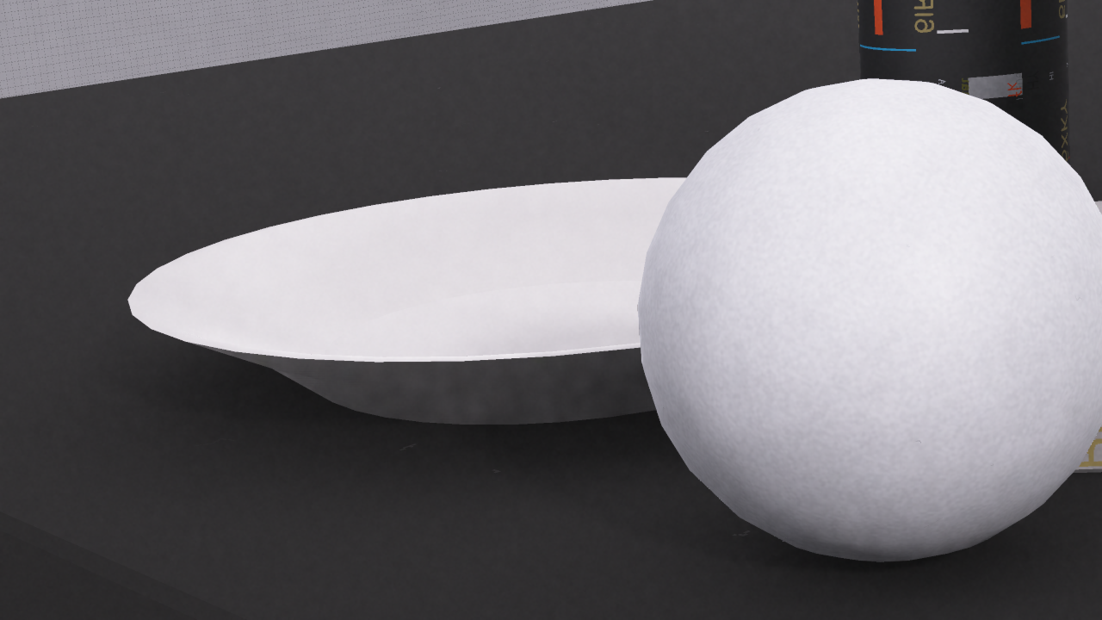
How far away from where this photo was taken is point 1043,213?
0.812 feet

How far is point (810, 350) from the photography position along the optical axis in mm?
243

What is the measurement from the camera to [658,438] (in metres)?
0.340

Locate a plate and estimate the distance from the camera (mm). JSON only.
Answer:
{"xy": [436, 302], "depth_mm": 441}

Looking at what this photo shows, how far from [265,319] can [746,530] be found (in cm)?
15.0

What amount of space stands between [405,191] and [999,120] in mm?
376

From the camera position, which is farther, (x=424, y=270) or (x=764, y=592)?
(x=424, y=270)

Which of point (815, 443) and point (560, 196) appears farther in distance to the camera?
point (560, 196)

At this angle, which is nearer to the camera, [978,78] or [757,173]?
[757,173]

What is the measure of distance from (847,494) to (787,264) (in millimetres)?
31

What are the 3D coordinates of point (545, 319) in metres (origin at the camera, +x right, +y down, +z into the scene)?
(-0.001, 0.002, 0.417)

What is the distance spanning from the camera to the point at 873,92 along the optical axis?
10.20 inches

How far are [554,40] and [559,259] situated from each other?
63.5 centimetres

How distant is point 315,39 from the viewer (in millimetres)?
3272

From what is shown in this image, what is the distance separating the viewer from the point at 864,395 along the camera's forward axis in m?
0.242

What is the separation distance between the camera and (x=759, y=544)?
286 millimetres

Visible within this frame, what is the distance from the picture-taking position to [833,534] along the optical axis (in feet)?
0.843

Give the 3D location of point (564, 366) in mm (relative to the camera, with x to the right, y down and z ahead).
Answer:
(2, 9, 325)
